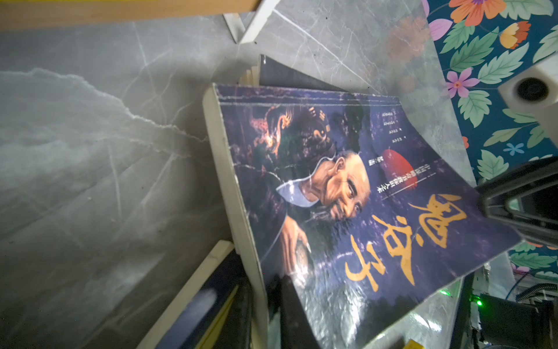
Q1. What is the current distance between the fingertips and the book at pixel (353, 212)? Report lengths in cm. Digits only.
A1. 6.8

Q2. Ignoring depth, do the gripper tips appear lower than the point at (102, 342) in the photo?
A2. no

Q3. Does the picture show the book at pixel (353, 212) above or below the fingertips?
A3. above

